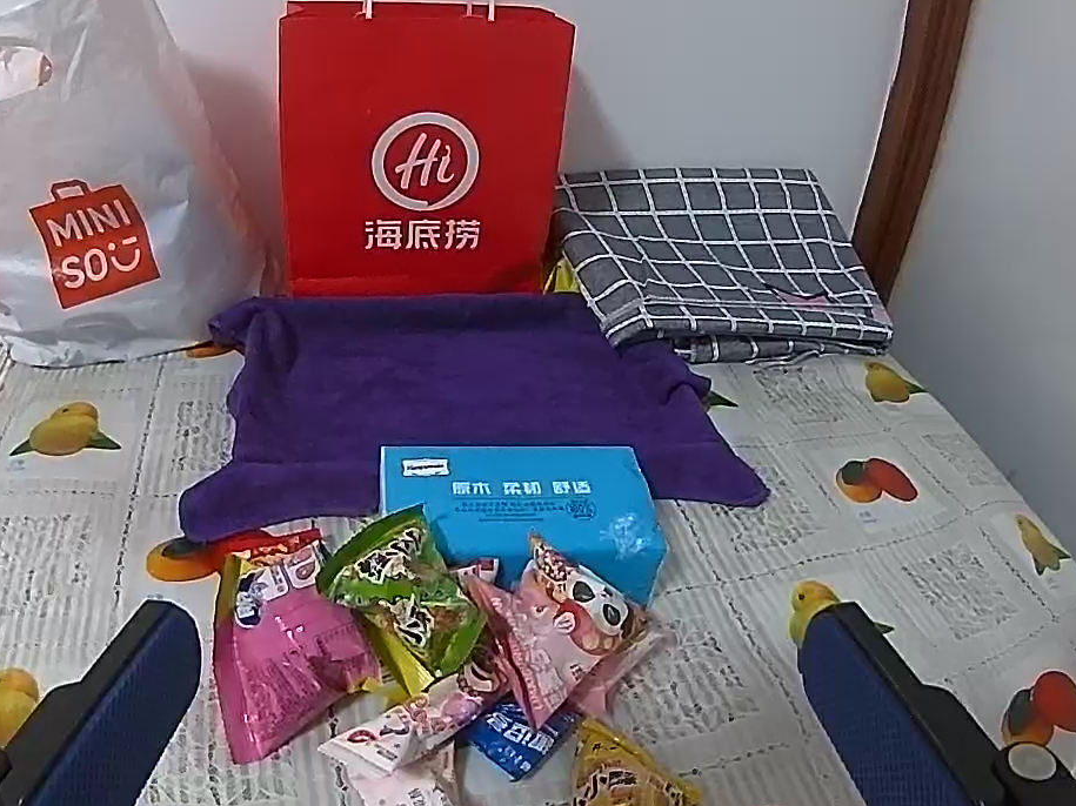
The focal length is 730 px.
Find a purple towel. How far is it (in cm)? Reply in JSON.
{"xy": [341, 377], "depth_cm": 56.1}
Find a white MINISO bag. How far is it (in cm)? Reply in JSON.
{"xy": [80, 170], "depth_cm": 43.6}
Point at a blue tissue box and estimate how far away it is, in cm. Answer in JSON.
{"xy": [486, 495], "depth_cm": 39.6}
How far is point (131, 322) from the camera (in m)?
0.531
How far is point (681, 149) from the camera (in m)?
0.728
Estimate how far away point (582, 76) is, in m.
0.656
